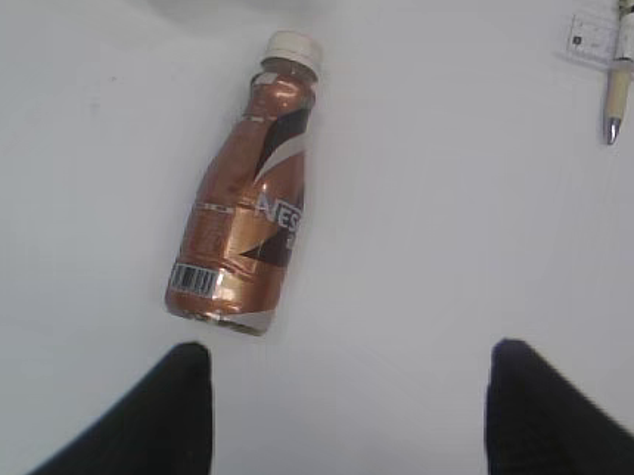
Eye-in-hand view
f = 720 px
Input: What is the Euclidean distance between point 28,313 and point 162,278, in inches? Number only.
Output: 2.9
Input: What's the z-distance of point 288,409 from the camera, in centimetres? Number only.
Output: 41.2
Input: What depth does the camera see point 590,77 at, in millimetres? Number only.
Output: 452
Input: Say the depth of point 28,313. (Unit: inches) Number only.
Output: 15.9
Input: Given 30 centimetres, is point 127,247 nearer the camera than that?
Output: No
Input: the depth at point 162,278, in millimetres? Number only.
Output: 413
